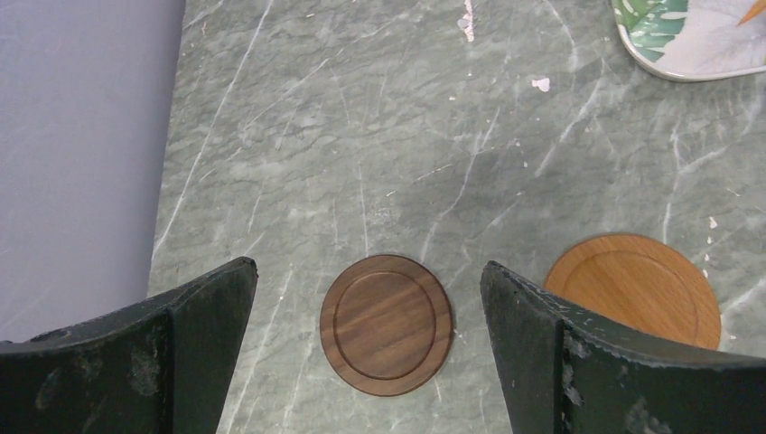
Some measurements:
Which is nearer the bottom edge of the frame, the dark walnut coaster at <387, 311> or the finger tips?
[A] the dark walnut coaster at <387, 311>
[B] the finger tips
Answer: [A]
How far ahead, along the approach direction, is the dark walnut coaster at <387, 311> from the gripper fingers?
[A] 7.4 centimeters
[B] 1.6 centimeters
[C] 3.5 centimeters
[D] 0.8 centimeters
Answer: [C]
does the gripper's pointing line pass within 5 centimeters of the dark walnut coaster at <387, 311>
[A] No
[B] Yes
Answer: [A]
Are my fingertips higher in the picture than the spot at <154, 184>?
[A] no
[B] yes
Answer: [A]
